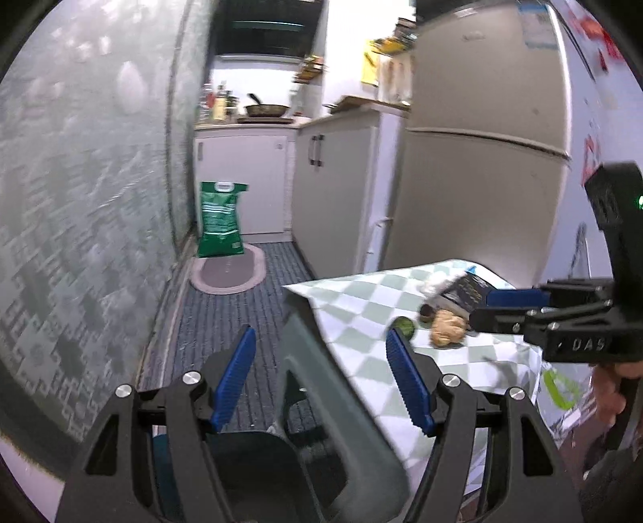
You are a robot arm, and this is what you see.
Can you estimate how far pixel (404, 425) is from the tan wad near (446, 328)?
=> approx 113 millimeters
Can you estimate how far the fridge near (482, 161) is from the black packet near (468, 292)?
=> approx 244 millimeters
Can you estimate how far pixel (322, 273) is from pixel (418, 455)?
=> approx 907 millimeters
Can you estimate how far pixel (132, 321) is from pixel (489, 219)?
=> approx 769 millimeters
Can you estimate how far pixel (508, 290) is from pixel (379, 138)?
=> approx 516 millimeters
Which is nearest the camera out of the tan wad near (446, 328) and pixel (322, 273)?
=> The tan wad near (446, 328) is in front.
